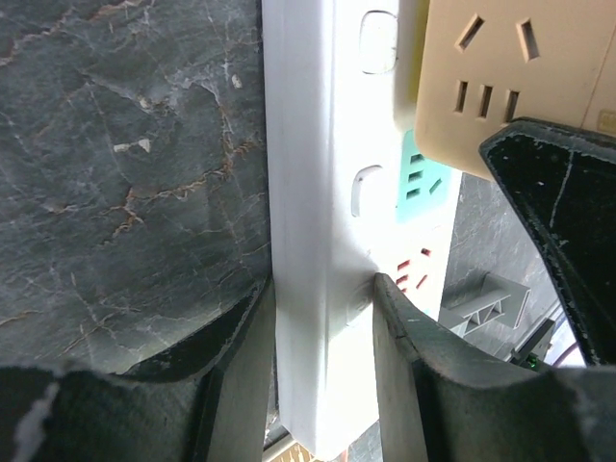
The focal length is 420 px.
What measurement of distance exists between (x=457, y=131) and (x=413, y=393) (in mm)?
68

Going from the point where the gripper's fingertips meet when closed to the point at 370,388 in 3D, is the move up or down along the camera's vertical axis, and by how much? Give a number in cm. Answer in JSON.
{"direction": "down", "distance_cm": 4.6}

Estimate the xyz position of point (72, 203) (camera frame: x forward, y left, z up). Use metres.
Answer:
(0.100, 0.055, 0.006)

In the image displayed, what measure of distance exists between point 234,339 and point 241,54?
0.077 meters

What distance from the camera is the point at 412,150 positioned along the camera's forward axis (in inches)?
5.27

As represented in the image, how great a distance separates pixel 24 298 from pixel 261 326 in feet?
0.183

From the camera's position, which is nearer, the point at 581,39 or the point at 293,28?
the point at 581,39

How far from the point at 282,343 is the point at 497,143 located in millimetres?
104

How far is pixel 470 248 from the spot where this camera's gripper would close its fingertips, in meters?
0.162

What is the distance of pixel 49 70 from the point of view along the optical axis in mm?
89

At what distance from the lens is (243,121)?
0.124 m

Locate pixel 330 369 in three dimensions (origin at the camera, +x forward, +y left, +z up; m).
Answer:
(0.146, -0.008, -0.049)

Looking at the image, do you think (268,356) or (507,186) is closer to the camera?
(507,186)

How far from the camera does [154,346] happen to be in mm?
129

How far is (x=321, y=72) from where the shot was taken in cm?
10.5

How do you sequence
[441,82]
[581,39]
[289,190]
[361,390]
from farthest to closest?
[361,390]
[289,190]
[441,82]
[581,39]

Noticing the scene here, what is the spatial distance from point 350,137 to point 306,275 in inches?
1.81

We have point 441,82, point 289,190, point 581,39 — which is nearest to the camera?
point 581,39

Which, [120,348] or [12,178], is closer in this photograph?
[12,178]

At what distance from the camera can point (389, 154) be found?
12.7 cm

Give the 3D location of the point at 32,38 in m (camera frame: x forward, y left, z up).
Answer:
(0.085, 0.055, 0.038)

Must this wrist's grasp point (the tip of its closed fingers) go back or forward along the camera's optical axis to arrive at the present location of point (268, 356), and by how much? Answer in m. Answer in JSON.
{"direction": "back", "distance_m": 0.030}

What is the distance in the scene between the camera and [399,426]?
0.082m

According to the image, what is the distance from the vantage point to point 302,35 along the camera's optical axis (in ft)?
0.345

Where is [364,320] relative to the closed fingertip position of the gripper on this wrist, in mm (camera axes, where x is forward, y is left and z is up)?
(1, -16, -14)

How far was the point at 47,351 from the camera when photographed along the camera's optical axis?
4.23 inches
